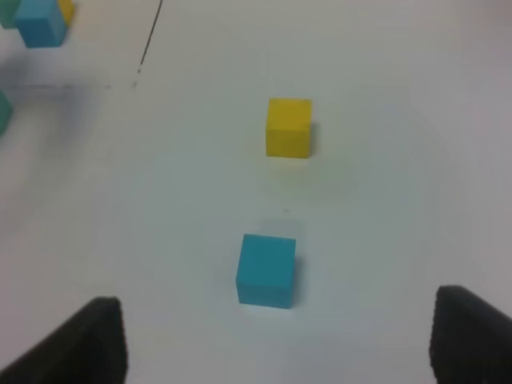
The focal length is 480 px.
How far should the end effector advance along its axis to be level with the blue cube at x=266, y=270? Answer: Approximately 0.196 meters.
